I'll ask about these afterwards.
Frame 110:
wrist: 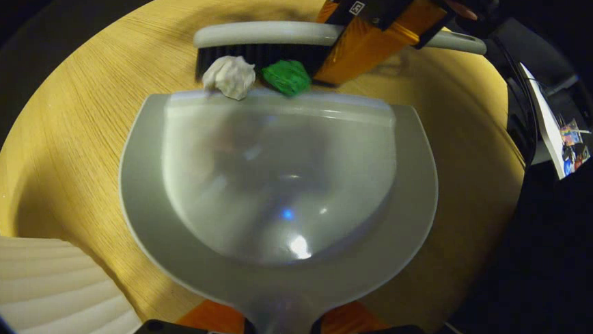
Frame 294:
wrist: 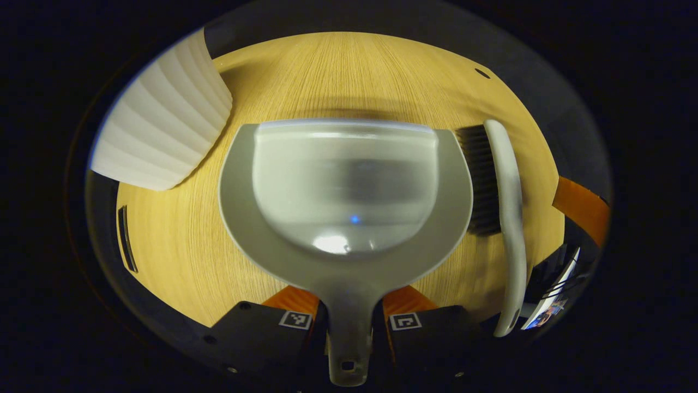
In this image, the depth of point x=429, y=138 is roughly 15.1 cm.
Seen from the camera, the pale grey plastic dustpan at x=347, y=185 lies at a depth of 15.0 cm.
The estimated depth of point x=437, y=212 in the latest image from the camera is 14.2 cm.
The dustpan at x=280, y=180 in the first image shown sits 16.5 cm from the camera.
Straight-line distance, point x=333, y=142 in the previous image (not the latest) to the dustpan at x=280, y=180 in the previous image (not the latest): 5.5 cm.
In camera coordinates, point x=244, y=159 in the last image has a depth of 13.5 cm.
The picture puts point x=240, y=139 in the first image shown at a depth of 16.6 cm.
